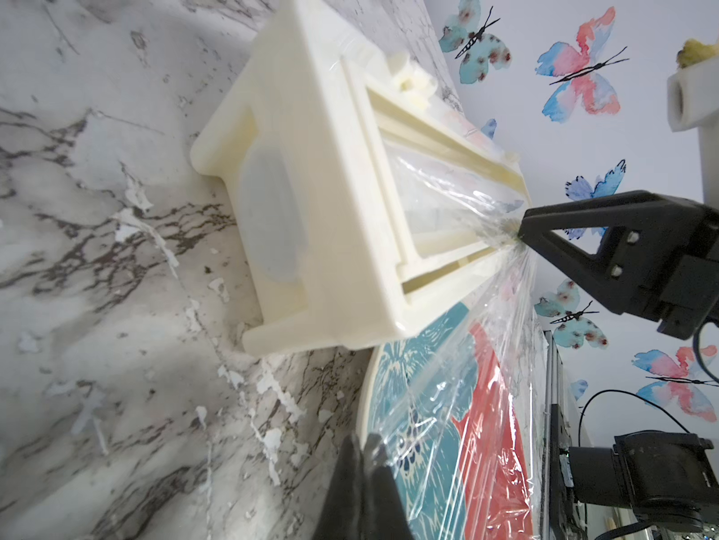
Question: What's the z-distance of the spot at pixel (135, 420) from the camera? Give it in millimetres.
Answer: 89 millimetres

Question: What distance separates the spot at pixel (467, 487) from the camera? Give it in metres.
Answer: 0.195 metres

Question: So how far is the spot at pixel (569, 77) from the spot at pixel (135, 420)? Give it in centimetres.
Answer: 74.0 centimetres

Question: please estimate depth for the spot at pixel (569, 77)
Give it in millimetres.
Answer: 554 millimetres

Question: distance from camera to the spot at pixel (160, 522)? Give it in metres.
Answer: 0.088 metres

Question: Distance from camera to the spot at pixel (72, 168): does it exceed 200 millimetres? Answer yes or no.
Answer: No

